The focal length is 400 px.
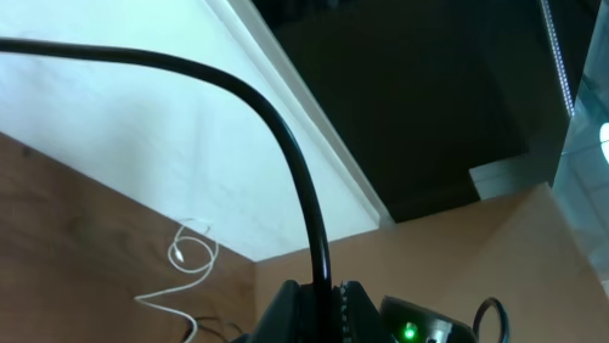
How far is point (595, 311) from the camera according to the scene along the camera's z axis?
2.431 ft

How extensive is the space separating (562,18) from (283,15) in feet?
1.41

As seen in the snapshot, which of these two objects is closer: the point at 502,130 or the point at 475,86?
the point at 475,86

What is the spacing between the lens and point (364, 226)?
994 millimetres

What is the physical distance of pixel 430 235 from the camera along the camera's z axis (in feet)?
3.11

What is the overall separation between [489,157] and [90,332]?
2.756 feet

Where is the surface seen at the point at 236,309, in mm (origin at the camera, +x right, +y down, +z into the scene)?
(-159, 325, 944)

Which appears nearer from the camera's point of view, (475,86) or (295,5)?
(295,5)

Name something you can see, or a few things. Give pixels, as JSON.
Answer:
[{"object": "white cable", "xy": [179, 256]}]

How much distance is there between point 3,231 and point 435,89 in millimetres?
666

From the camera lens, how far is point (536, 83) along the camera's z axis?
0.69 metres

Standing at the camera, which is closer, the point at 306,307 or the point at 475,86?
the point at 306,307

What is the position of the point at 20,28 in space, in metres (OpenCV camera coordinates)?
(-0.295, -0.149, 0.419)

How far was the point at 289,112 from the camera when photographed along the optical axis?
59.5cm

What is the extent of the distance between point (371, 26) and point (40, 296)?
0.57m

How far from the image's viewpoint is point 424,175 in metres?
0.92

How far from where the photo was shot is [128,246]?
2.278 ft

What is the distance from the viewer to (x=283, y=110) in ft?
1.92
